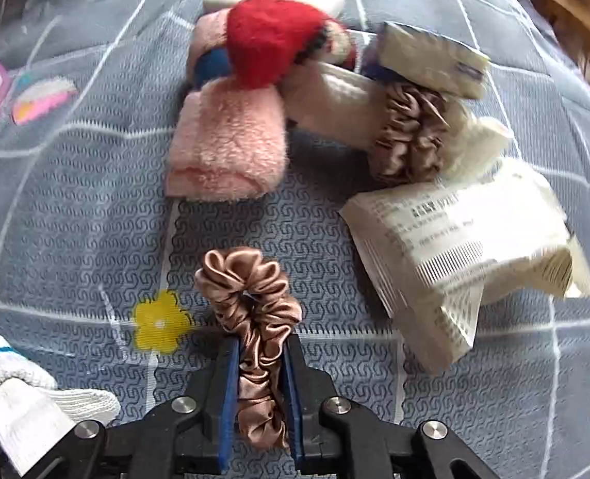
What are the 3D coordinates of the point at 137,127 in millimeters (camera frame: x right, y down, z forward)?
(-90, -68, 162)

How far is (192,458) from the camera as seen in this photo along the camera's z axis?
0.188 ft

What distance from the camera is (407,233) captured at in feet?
0.397

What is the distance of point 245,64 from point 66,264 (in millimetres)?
125

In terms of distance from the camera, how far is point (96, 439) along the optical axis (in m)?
0.053

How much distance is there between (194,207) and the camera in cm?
14.5

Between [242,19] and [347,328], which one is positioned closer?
[242,19]

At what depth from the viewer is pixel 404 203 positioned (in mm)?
129

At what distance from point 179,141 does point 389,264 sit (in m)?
0.100

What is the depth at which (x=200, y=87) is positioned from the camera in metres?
0.142

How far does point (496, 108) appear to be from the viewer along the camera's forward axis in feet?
0.615

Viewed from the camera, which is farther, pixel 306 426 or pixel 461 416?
pixel 461 416

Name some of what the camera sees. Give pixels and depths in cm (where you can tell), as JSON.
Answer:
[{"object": "pink rolled towel", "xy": [227, 144], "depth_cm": 11.7}, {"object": "brown satin scrunchie", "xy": [248, 293], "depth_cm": 11.1}, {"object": "glove", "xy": [23, 396]}, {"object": "white printed packet", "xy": [457, 252], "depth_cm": 10.9}]

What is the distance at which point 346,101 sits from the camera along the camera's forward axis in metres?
0.132

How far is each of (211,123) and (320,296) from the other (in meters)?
0.085

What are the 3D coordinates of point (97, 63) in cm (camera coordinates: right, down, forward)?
(-14.6, -14.2, 18.2)

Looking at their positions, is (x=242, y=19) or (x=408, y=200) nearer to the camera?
(x=242, y=19)

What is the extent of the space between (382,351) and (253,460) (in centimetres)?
7.1
